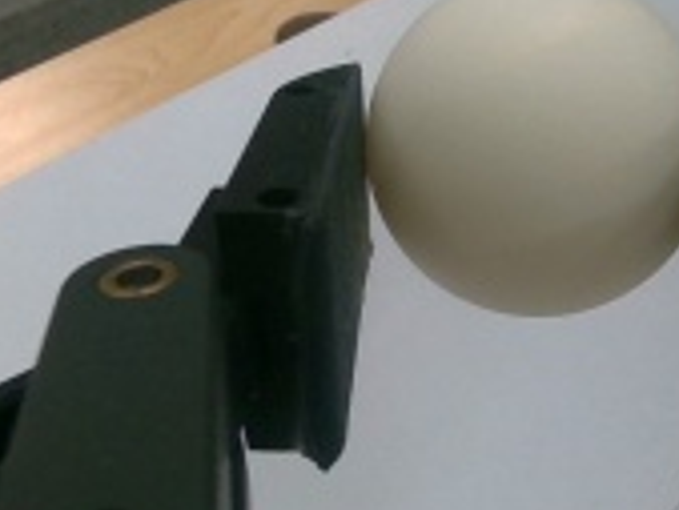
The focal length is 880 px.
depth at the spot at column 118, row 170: 16.1 inches
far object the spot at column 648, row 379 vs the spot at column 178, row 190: The spot at column 178, row 190
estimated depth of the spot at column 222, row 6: 21.4 inches
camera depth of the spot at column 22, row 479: 2.3 inches
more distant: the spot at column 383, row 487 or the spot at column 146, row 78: The spot at column 146, row 78
